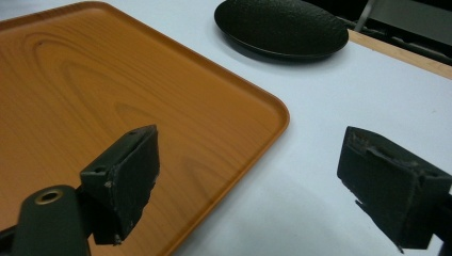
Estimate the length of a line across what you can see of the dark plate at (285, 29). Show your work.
Real size ≈ 19.7 cm
Edges: (221, 29), (345, 29)
Size in pixels = 345 - 221 = 124 px
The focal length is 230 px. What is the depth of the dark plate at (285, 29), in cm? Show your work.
Distance from the camera = focal length × real size / size in pixels = 230 × 19.7 / 124 = 36.5 cm
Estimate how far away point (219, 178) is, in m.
0.195
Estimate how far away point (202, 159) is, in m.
0.205
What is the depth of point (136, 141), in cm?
7.6
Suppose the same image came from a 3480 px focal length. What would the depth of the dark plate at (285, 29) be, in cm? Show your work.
Distance from the camera = focal length × real size / size in pixels = 3480 × 19.7 / 124 = 552.9 cm
